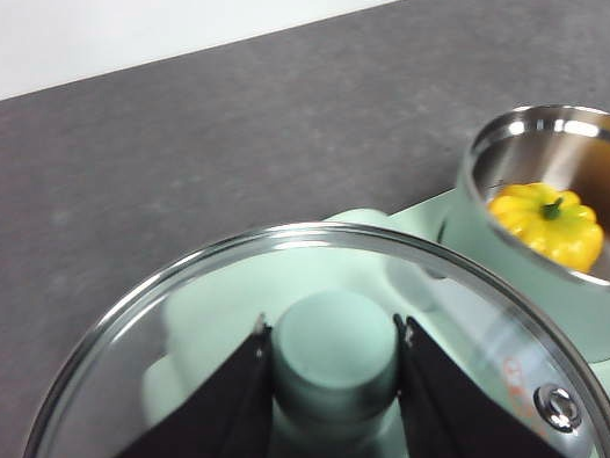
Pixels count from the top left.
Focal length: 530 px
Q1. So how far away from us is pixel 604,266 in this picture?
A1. about 37.7 cm

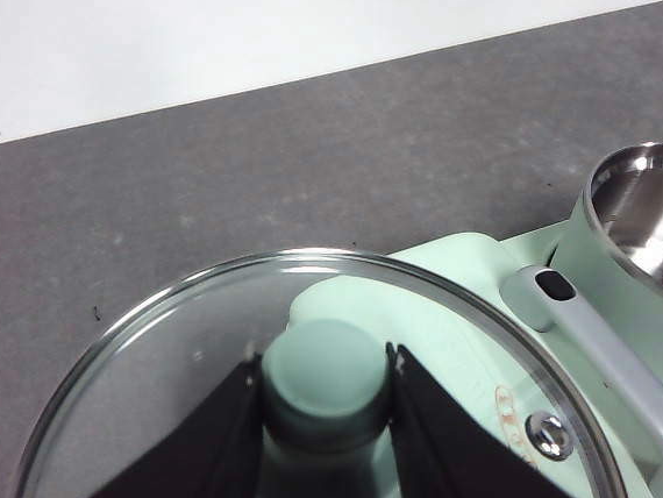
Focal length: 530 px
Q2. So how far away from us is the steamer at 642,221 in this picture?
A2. about 39.3 cm

